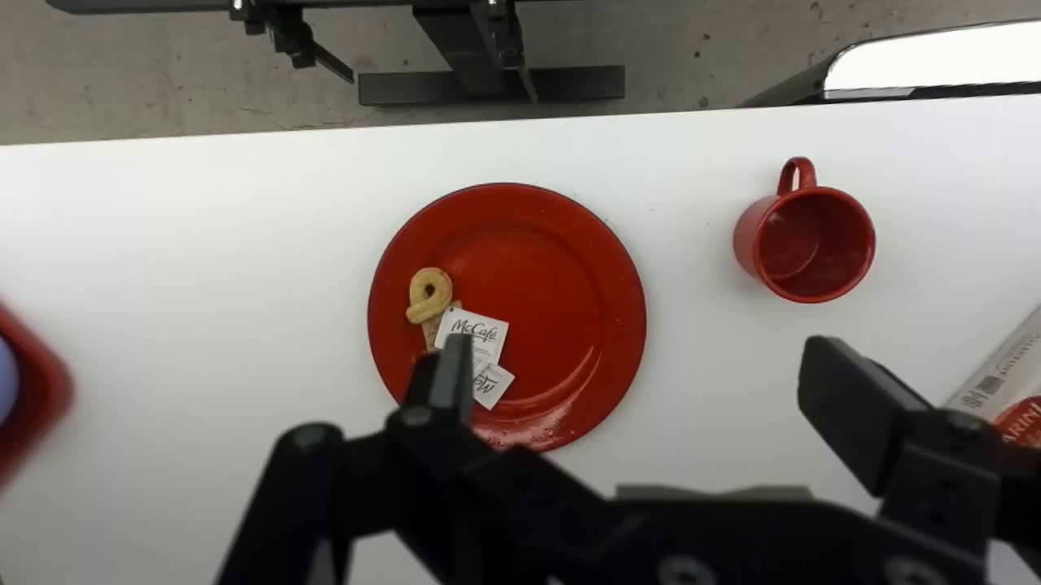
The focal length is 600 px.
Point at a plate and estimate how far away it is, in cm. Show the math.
Position in the image: (553, 301)
Opposite edges: (383, 254), (638, 367)
Span in the image = sqrt((638 - 383)**2 + (367 - 254)**2) = 279 px
Actual span ~ 26.2 cm
Depth = focal length * actual span / span in the image = 600 * 26.2 / 279 = 56.3 cm
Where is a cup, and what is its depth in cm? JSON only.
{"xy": [803, 242], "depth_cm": 53.6}
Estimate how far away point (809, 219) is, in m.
0.53
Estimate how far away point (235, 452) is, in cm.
62.6
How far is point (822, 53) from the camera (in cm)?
141.6
